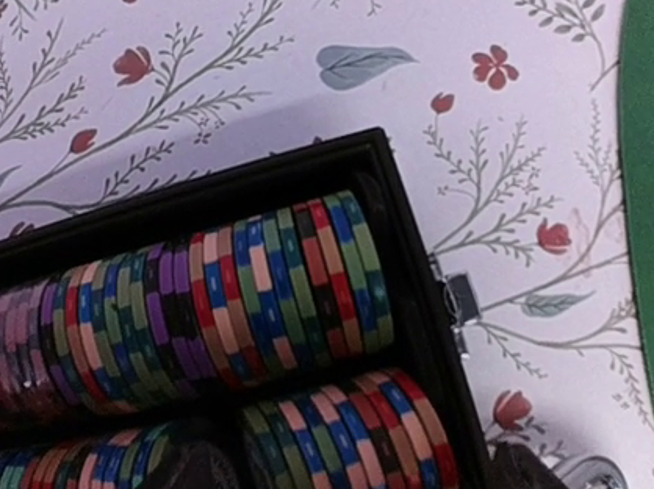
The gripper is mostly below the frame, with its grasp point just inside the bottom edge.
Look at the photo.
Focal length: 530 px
the floral cloth at column 163, row 8 left-right relation to gripper: left
tool-frame move to the black case at column 355, row 161: right by 0.1 cm, up by 4.0 cm and forward by 5.8 cm
EE vertical move in image to aim at the floral cloth at column 163, row 8: up
jaw tips to the floral cloth at column 163, row 8 forward along the tool axis: 13.5 cm
